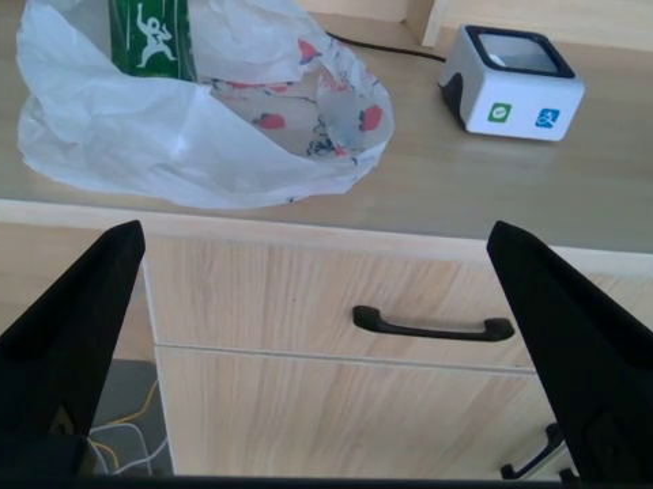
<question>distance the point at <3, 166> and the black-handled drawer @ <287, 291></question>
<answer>Around 21.3 centimetres.</answer>
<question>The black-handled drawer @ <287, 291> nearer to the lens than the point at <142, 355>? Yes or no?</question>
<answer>Yes.</answer>
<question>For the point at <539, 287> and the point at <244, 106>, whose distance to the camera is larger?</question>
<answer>The point at <244, 106>.</answer>
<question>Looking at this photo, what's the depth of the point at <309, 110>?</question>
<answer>Around 41.0 centimetres.</answer>
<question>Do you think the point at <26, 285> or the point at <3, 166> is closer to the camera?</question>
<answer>The point at <3, 166>.</answer>
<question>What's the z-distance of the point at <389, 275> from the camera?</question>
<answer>Around 32.3 centimetres.</answer>
